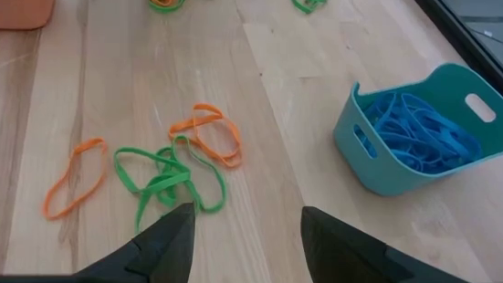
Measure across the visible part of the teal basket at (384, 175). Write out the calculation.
Real size ~ 16.0 cm
Opposite edges: (341, 152), (496, 92)
Apparent size = sqrt((496 - 341)**2 + (152 - 92)**2) = 166 px
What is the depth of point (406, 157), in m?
0.26
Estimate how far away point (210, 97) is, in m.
0.31
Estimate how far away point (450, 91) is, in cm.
30.4
